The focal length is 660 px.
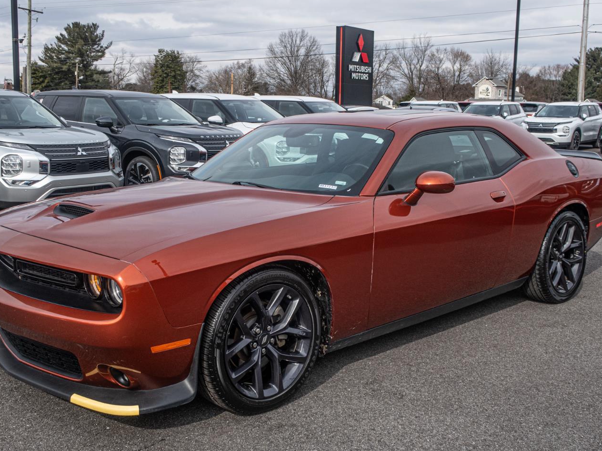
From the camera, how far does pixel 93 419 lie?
316 centimetres

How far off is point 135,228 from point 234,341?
0.72 meters

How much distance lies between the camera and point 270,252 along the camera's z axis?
314 cm

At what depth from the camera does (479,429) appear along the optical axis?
3.11m

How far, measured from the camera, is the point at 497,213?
4389mm

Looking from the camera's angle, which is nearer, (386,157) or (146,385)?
(146,385)

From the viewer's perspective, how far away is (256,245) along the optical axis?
10.2ft

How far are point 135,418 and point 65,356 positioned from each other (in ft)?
1.61

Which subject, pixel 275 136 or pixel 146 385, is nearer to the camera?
pixel 146 385

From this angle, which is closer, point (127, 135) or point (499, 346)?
point (499, 346)

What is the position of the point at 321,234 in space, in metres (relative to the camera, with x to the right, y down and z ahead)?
(0.10, 0.05, 3.39)

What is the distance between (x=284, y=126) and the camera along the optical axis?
15.4 feet

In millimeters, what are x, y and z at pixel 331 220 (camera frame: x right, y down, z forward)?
(163, -29, 3484)

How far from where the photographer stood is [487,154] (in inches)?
183

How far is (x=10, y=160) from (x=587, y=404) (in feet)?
21.7

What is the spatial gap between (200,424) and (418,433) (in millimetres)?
1032

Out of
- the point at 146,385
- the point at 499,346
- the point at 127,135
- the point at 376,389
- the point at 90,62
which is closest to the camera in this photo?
the point at 146,385

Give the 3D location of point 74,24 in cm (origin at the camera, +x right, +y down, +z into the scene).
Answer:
(-2335, -2075, 6744)

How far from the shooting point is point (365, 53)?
2456cm

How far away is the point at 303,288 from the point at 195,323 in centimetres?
63

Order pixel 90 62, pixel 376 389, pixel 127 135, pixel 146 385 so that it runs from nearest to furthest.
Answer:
pixel 146 385 → pixel 376 389 → pixel 127 135 → pixel 90 62

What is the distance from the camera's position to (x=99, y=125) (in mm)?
9753

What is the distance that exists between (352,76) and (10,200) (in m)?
18.0
